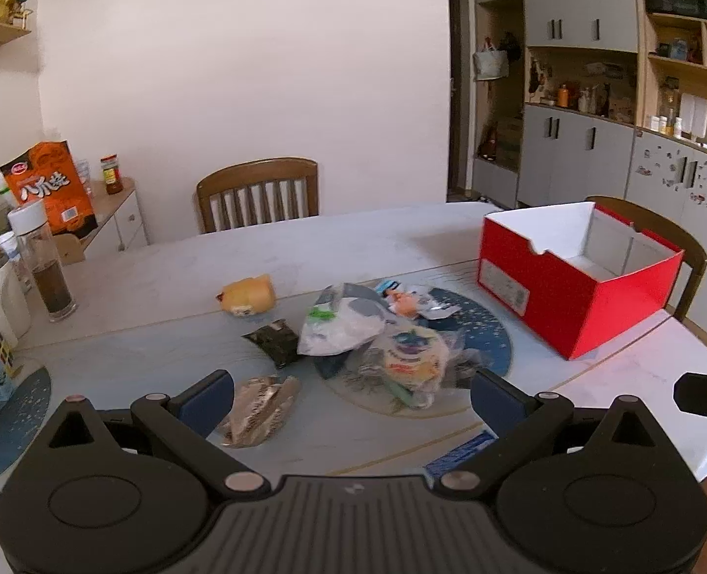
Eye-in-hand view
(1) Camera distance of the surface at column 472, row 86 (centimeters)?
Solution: 275.1 centimeters.
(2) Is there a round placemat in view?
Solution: Yes.
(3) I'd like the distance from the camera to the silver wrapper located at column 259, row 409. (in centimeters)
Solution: 29.3 centimeters.
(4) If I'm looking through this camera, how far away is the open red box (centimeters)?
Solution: 34.0 centimeters.
